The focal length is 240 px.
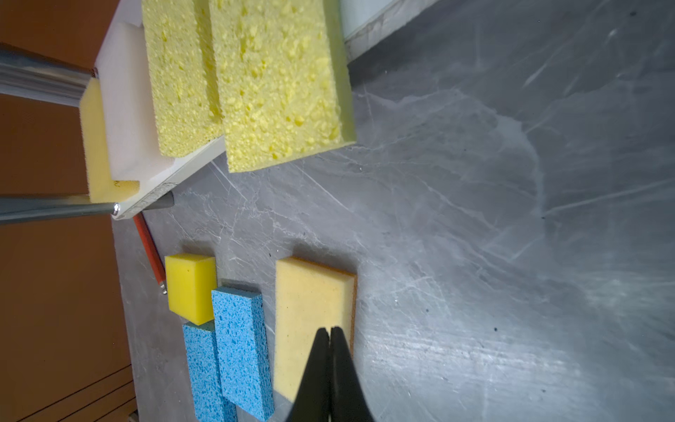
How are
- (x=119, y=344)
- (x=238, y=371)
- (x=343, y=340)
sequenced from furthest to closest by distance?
(x=119, y=344) > (x=238, y=371) > (x=343, y=340)

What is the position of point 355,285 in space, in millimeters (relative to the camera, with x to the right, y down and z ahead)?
(20, 58, 182)

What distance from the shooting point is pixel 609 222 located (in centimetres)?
10.8

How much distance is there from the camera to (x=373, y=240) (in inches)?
6.90

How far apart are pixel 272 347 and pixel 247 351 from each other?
2.7 centimetres

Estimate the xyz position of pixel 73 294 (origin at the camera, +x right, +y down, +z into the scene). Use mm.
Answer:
(-553, 183, 511)

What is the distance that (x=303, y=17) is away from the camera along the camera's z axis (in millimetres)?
99

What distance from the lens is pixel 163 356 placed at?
0.42 m

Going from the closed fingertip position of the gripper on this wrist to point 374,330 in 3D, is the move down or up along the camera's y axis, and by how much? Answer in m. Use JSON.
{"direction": "down", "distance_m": 0.039}

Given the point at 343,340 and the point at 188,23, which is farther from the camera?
the point at 188,23

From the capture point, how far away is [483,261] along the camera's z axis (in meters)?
0.14

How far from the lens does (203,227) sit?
0.31 meters

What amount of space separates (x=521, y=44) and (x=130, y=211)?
0.39m

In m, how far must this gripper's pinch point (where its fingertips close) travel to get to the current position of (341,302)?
0.08

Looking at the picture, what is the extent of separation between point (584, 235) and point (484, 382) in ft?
0.31

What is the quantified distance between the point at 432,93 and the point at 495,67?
0.03 metres

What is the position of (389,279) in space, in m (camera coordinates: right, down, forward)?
(0.043, 0.051, 0.170)

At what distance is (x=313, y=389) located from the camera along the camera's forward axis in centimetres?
6.4

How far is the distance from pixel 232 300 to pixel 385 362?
169 mm

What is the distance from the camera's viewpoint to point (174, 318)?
380mm

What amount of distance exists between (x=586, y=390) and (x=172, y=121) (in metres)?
0.28

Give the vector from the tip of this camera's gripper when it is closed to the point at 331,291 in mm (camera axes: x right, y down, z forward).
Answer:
(2, 9, 79)

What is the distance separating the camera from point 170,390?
40.8 cm

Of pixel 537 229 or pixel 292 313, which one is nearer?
pixel 537 229

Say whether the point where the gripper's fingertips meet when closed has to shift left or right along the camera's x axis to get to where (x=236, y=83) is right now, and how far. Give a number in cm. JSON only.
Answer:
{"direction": "left", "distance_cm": 4.9}

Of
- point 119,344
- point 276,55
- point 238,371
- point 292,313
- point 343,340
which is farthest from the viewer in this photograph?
point 119,344
